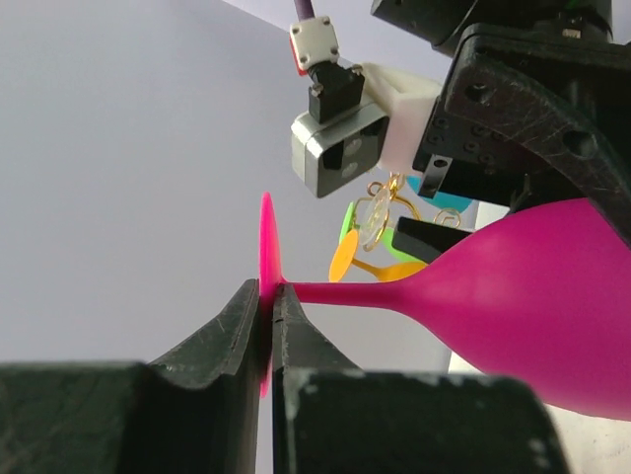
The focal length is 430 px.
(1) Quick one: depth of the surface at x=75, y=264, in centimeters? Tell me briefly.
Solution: The camera sees the surface at x=75, y=264 at a depth of 69.1cm.
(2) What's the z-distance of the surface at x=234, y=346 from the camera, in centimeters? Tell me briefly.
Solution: The depth of the surface at x=234, y=346 is 8.6cm.
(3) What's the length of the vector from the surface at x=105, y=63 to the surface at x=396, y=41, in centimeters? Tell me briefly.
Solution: Measured point to point, the surface at x=105, y=63 and the surface at x=396, y=41 are 60.5cm apart.
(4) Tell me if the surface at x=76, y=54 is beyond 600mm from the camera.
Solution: yes
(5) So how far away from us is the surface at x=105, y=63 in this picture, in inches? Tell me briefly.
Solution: The distance from the camera to the surface at x=105, y=63 is 31.8in.
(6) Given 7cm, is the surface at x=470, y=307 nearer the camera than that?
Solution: no
